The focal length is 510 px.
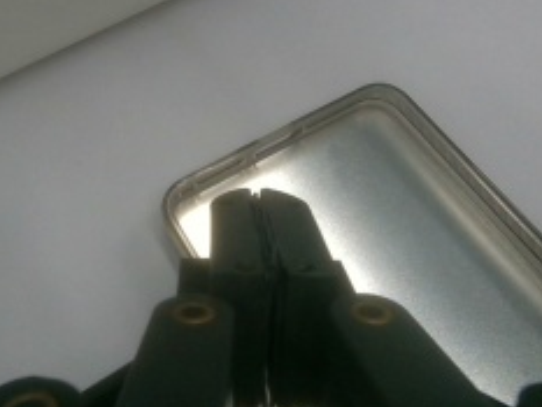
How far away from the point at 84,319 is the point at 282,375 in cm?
6.3

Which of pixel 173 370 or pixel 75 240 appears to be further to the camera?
pixel 75 240

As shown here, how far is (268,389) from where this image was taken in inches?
3.19

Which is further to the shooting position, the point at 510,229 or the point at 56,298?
the point at 510,229

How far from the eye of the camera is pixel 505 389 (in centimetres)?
12.5

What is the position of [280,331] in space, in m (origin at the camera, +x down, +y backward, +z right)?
(0.020, -0.079, 0.001)

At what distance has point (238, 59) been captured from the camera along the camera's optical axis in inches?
6.31

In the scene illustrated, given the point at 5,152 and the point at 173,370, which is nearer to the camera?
the point at 173,370

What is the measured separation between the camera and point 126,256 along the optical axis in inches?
5.06

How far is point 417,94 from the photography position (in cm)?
16.1

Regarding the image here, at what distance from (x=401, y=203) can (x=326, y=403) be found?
80 millimetres

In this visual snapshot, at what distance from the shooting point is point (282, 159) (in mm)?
146

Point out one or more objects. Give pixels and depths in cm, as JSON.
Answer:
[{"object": "silver phone case", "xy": [438, 254], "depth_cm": 13.9}]

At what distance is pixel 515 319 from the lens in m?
0.133

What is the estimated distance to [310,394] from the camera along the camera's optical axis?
79 mm

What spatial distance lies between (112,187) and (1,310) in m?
0.043

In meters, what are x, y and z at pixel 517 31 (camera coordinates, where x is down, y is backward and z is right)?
(-0.057, -0.177, 0.081)

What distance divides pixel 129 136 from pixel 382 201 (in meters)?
0.074
